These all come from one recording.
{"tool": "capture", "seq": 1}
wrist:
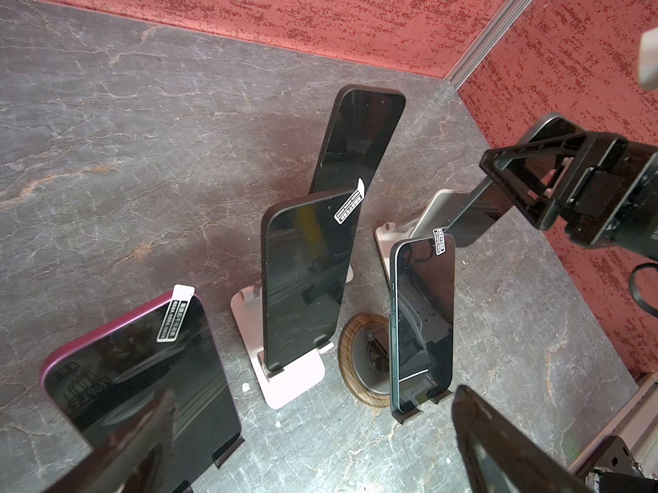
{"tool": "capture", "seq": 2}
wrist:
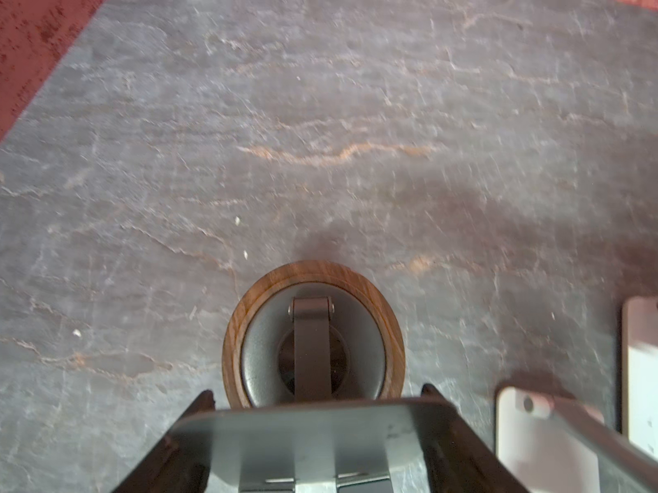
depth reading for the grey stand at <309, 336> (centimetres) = 12.3
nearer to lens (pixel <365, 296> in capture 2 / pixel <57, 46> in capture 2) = pixel <365, 296> in capture 2
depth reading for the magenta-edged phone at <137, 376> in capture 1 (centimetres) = 13.8
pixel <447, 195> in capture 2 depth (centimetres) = 24.9
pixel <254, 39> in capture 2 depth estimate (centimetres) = 28.5
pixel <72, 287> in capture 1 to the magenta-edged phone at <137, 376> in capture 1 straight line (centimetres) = 16.1
